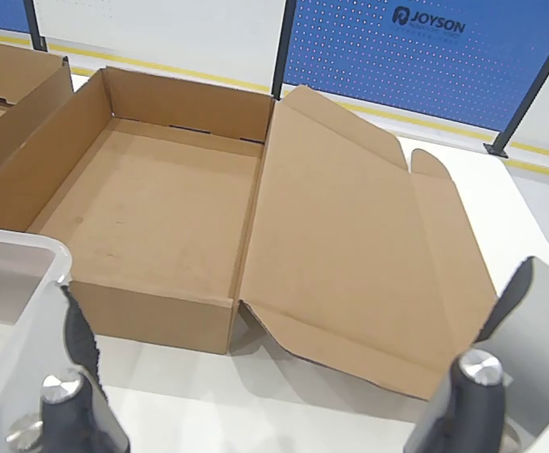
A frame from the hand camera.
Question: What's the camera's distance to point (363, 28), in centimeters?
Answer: 218.4 centimeters

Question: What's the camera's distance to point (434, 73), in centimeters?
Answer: 228.2 centimeters

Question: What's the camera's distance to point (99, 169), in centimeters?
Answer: 43.7 centimeters

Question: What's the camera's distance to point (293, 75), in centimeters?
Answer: 240.1 centimeters

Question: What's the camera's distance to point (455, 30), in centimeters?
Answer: 212.3 centimeters

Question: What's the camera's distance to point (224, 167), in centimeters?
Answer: 47.7 centimeters

